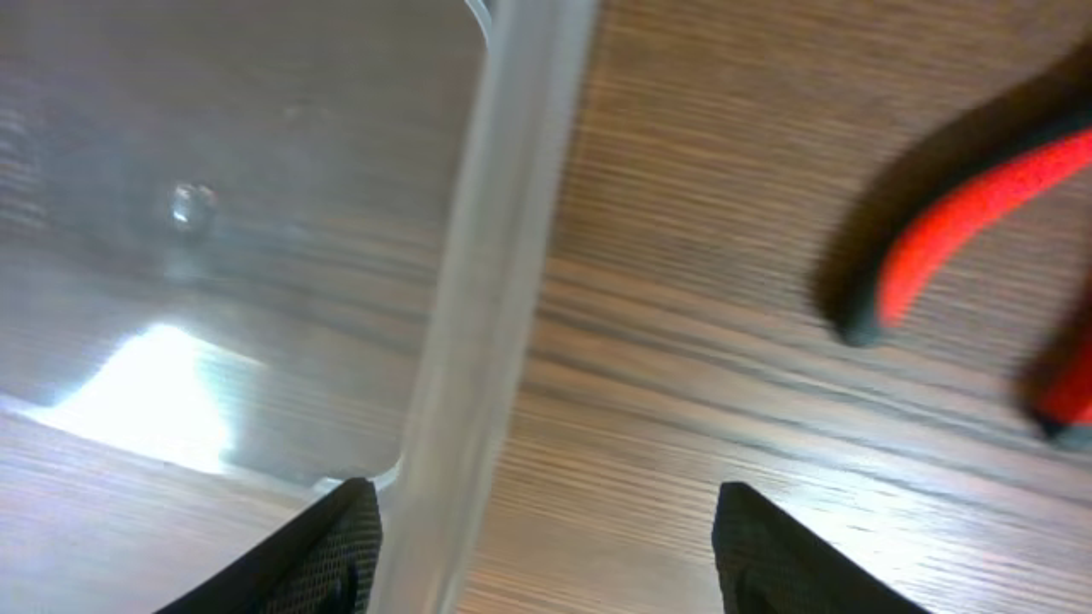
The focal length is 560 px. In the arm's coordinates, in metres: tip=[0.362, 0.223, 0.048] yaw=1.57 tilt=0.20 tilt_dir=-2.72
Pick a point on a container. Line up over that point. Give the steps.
Container: pixel (282, 159)
Spot straight below the gripper: (559, 381)
Gap right in the picture ≈ -0.073 m
Gap up in the picture ≈ 0.059 m
Picture right, in the arm's axes = (cos(yaw), sin(yaw)) = (cos(1.57), sin(1.57)) = (0.001, 1.000)
Picture up, in the arm's axes = (-sin(yaw), cos(yaw)) = (-1.000, 0.001)
Move = gap right × picture right + gap up × picture up = -0.073 × (0.001, 1.000) + 0.059 × (-1.000, 0.001) = (-0.059, -0.073) m
Target = tip + move = (0.362, 0.223) + (-0.059, -0.073) = (0.303, 0.150) m
Length of the move = √((-0.059)² + (-0.073)²) = 0.094 m
Lined up before moving (within 0.02 m)? 0.094 ≥ 0.02, so no
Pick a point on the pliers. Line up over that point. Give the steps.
Pliers: pixel (1048, 156)
Spot straight below the gripper: (559, 381)
Gap right in the picture ≈ 0.103 m
Gap up in the picture ≈ 0.059 m
Picture right, in the arm's axes = (cos(yaw), sin(yaw)) = (cos(1.57), sin(1.57)) = (0.001, 1.000)
Picture up, in the arm's axes = (-sin(yaw), cos(yaw)) = (-1.000, 0.001)
Move = gap right × picture right + gap up × picture up = 0.103 × (0.001, 1.000) + 0.059 × (-1.000, 0.001) = (-0.059, 0.103) m
Target = tip + move = (0.362, 0.223) + (-0.059, 0.103) = (0.303, 0.326) m
Length of the move = √((-0.059)² + 0.103²) = 0.119 m
Lined up before moving (within 0.02 m)? 0.119 ≥ 0.02, so no
